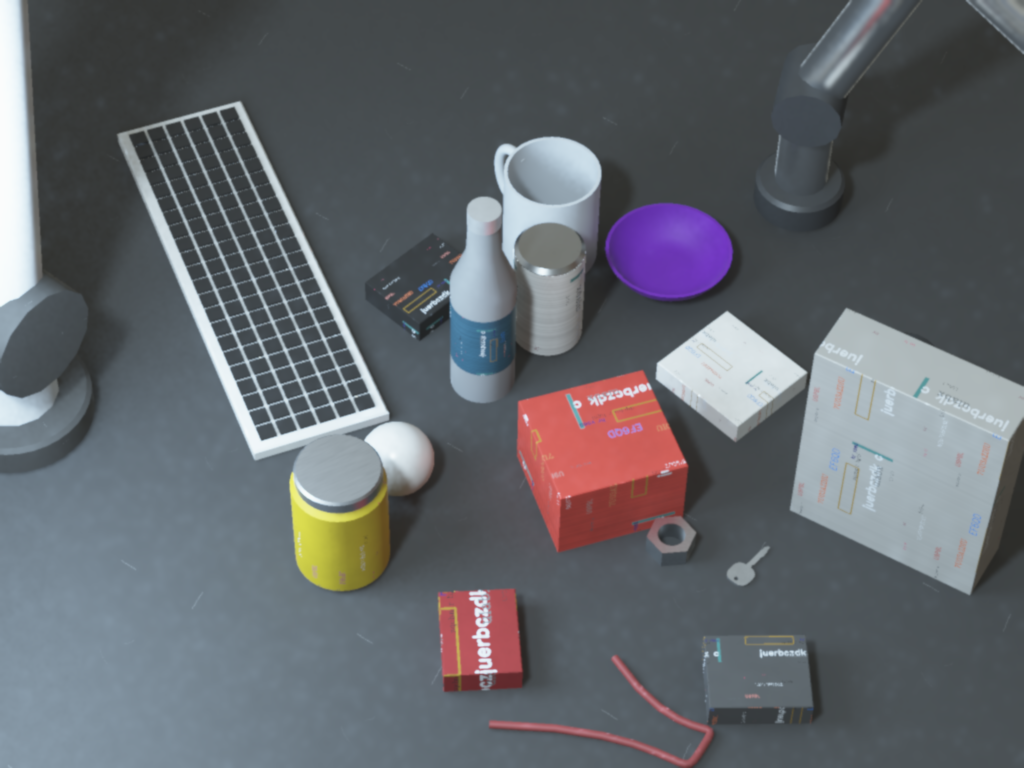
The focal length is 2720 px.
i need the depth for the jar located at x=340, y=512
That's 2.30 metres.
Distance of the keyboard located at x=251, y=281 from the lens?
Roughly 2.59 metres.
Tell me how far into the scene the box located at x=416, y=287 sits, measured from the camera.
About 2.58 metres.
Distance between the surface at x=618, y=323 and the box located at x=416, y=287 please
Around 0.20 metres.
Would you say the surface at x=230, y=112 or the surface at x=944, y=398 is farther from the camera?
The surface at x=230, y=112 sits farther back.
